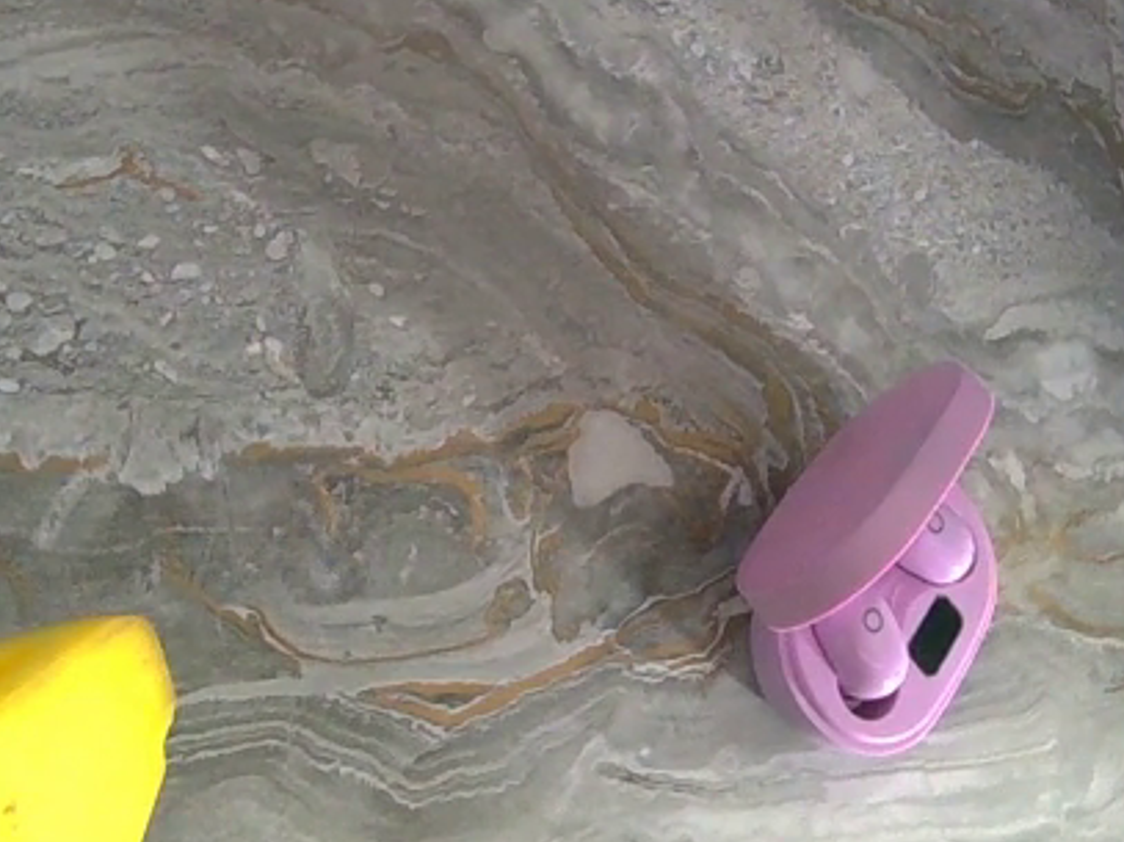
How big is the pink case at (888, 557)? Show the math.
Physical span ≈ 6.7 cm
Edge pixels: (795, 721), (986, 388)
Span in the image = sqrt((986 - 795)^2 + (721 - 388)^2) = 384 px
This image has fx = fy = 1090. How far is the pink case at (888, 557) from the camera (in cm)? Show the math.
Depth = focal length * physical span / span in the image = 1090 * 6.7 / 384 = 19.0 cm
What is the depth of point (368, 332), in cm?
19.2
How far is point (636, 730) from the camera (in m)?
0.189
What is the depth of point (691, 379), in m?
0.222
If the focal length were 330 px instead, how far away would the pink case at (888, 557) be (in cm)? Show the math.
Depth = focal length * physical span / span in the image = 330 * 6.7 / 384 = 5.8 cm
